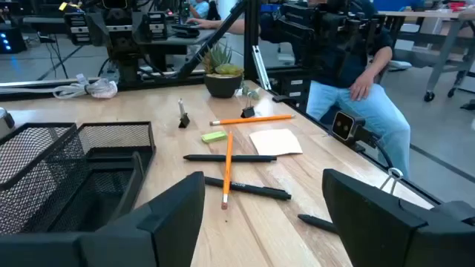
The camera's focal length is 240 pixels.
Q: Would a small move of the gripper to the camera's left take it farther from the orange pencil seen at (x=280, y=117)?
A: Yes.
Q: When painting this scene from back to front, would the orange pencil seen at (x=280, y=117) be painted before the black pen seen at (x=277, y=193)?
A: Yes.
